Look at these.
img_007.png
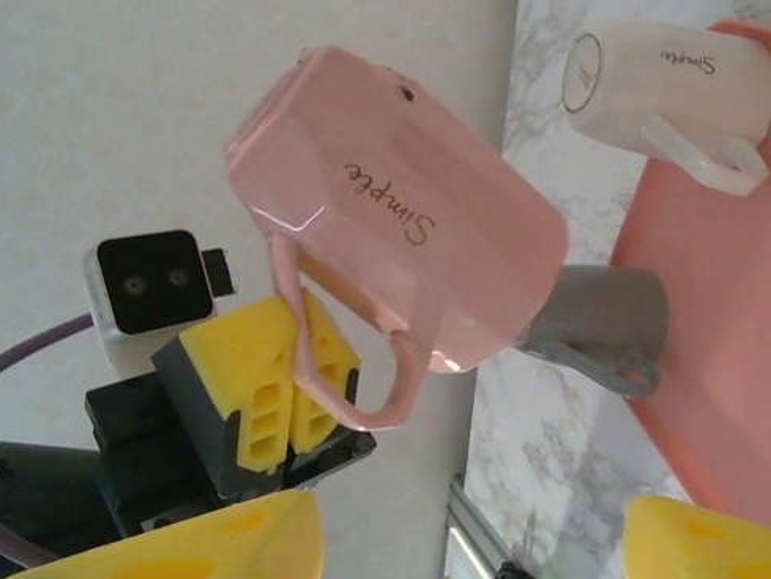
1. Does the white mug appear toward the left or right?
right
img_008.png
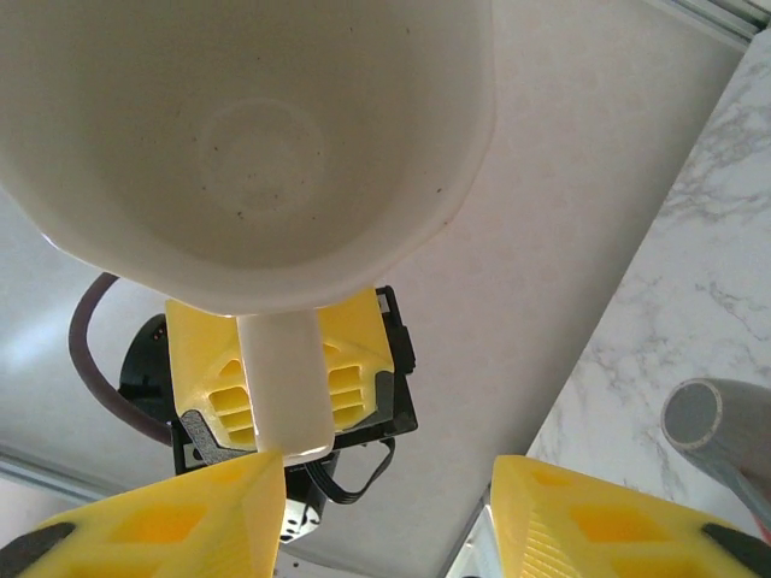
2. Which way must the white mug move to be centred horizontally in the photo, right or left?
right
